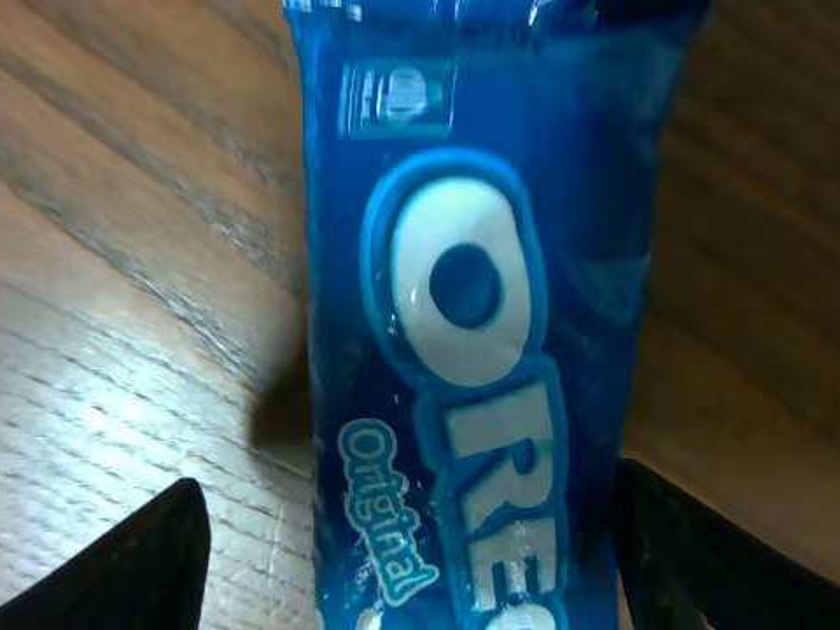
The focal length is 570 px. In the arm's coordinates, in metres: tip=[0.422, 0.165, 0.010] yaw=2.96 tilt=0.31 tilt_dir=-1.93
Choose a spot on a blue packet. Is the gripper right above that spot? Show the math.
Blue packet: at (487, 102)
Going straight down, the gripper lands at: (392, 521)
Offset right in the image ≈ 0.011 m
Offset up in the image ≈ 0.064 m
Image right, in the arm's axes = (cos(yaw), sin(yaw)) = (cos(2.96), sin(2.96)) = (-0.984, 0.181)
Image up, in the arm's axes = (-sin(yaw), cos(yaw)) = (-0.181, -0.984)
Move = offset right × image right + offset up × image up = 0.011 × (-0.984, 0.181) + 0.064 × (-0.181, -0.984) = (-0.022, -0.061) m
New position = tip + move = (0.422, 0.165) + (-0.022, -0.061) = (0.400, 0.104) m
Distance to move = √((-0.022)² + (-0.061)²) = 0.065 m
Lined up (within 0.02 m)? 0.065 ≥ 0.02, so no
